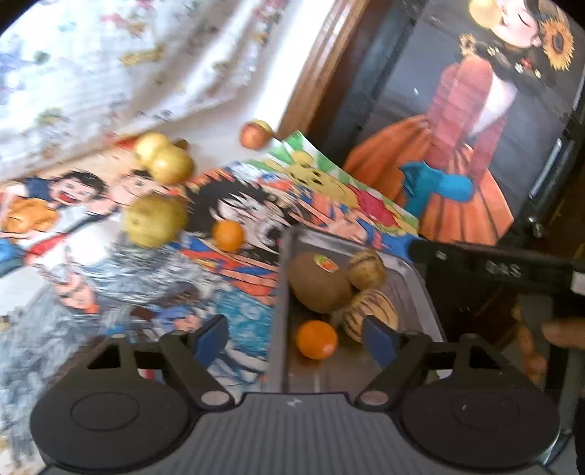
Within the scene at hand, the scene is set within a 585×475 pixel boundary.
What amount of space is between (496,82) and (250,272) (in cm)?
88.3

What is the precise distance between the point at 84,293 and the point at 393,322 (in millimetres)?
261

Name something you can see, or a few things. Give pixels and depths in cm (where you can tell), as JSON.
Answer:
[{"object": "small round striped fruit", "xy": [366, 270], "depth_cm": 28.7}, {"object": "brown kiwi", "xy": [320, 283], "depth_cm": 23.5}, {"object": "orange", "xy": [316, 340], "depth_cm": 20.5}, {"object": "green pear", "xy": [154, 219], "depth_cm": 20.9}, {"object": "red apple", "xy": [254, 135], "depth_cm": 54.3}, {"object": "striped melon-like fruit", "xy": [380, 311]}]

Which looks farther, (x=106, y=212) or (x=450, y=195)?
(x=450, y=195)

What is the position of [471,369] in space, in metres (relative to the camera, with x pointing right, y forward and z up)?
(0.053, 0.063, -0.035)

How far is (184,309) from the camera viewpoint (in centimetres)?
19.6

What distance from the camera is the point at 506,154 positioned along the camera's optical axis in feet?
2.003

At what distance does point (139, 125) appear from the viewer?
320mm

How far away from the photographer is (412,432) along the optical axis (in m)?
0.044

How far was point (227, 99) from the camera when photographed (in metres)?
0.465

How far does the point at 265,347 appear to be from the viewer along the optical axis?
208 mm

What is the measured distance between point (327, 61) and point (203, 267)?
0.561m

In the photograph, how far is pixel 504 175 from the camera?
644 millimetres

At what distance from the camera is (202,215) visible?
30.9 cm

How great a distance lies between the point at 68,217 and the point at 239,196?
0.232 metres

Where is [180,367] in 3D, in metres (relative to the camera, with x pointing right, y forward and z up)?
(-0.034, 0.071, -0.034)

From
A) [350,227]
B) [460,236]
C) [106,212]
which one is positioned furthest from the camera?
[460,236]

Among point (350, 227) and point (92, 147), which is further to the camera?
point (350, 227)
